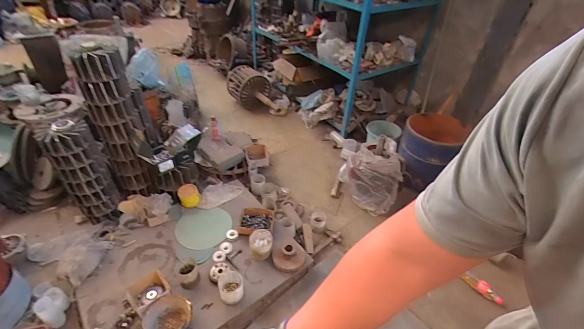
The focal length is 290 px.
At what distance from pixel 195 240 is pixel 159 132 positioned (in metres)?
1.01

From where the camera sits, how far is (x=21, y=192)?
5.763 ft

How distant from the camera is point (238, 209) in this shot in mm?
1689

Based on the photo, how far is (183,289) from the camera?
1297 mm

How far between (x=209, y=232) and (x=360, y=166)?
3.133ft

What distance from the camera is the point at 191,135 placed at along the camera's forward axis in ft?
5.62

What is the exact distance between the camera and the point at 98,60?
1323 millimetres

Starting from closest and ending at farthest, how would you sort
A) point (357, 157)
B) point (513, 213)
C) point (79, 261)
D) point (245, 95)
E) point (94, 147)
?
point (513, 213)
point (79, 261)
point (94, 147)
point (357, 157)
point (245, 95)

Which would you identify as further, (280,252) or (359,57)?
(359,57)

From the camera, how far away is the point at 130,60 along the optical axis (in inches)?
94.15

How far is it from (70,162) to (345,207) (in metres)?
1.53

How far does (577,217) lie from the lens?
22.5cm

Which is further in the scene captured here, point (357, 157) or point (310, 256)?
point (357, 157)

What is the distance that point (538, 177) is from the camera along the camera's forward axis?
0.774 feet

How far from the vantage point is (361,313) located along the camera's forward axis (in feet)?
1.32

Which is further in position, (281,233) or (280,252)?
(281,233)

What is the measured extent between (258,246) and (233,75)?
5.936ft

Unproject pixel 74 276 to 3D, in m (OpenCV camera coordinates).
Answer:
(-0.969, 0.499, 1.309)

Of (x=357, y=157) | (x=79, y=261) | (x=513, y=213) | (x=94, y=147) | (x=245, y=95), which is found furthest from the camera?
(x=245, y=95)

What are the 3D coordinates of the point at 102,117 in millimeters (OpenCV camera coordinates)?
(-943, -234, 1466)

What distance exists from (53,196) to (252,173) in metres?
1.16

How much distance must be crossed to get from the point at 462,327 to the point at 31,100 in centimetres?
252.7

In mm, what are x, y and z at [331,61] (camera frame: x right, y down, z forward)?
(329, -864, 2484)
